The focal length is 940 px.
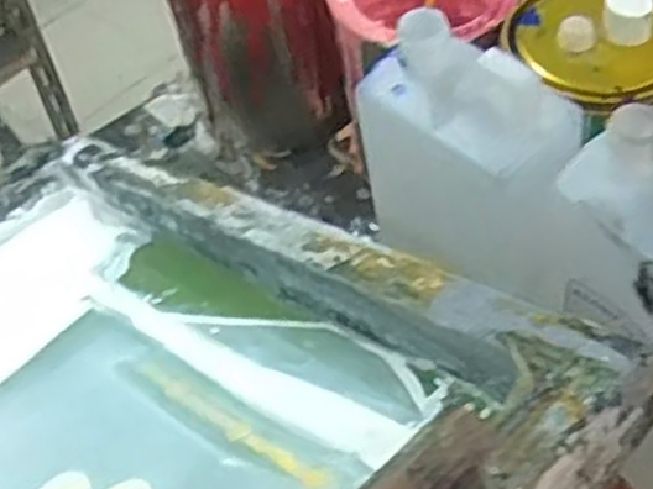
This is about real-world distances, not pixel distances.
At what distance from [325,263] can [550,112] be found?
12.2 cm

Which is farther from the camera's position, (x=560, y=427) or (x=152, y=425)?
(x=152, y=425)

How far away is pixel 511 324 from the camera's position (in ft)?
1.174

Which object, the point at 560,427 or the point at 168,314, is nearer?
the point at 560,427

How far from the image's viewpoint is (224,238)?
0.495 metres

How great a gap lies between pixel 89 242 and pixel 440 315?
0.287m

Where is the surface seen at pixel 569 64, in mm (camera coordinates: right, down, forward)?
(128, -95, 484)

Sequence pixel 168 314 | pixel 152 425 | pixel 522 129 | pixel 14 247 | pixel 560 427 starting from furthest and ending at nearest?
1. pixel 14 247
2. pixel 168 314
3. pixel 152 425
4. pixel 522 129
5. pixel 560 427

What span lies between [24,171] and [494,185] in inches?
13.00

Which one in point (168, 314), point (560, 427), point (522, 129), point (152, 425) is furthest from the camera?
point (168, 314)

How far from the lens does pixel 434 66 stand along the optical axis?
427 millimetres

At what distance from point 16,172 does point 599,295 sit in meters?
0.377

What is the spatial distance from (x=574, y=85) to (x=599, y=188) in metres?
0.118

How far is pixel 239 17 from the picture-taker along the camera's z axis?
0.595m

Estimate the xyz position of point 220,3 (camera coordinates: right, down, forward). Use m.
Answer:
(-0.060, -0.145, 0.592)

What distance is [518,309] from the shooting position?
36.3 cm

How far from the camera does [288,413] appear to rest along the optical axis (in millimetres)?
418

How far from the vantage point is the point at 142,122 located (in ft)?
2.392

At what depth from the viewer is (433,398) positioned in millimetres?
394

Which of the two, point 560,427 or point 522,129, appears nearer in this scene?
point 560,427

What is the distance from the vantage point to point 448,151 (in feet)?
1.373

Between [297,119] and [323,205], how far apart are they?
64 millimetres

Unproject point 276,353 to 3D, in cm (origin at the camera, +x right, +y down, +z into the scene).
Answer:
(-2.1, 5.2, 45.5)
